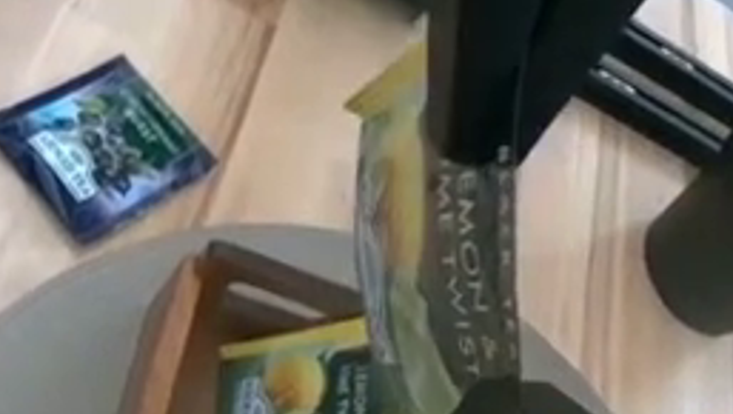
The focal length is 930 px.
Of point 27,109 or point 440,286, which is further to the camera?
point 27,109

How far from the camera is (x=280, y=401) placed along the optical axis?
1.112 ft

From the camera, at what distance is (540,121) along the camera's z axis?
0.109m

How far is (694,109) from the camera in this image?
0.626 m

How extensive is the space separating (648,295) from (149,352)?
12.08 inches

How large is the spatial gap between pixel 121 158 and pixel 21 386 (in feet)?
0.349

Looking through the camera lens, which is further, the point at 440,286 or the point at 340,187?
the point at 340,187

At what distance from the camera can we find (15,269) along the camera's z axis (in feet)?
1.177

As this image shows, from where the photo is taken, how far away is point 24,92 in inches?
15.61

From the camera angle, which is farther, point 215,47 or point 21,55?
point 215,47

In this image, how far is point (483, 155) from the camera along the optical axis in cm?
11.0

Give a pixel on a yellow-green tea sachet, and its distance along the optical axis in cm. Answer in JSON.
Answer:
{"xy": [432, 275], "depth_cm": 12.5}

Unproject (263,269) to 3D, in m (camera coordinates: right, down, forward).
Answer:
(-0.036, 0.023, 0.335)

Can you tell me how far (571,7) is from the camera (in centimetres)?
10.2

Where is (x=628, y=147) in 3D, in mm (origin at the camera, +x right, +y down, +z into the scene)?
(167, -38, 580)

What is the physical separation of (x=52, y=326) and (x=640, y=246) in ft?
1.109

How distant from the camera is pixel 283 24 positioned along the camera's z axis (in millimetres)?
486

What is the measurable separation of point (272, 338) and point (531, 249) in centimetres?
19.3
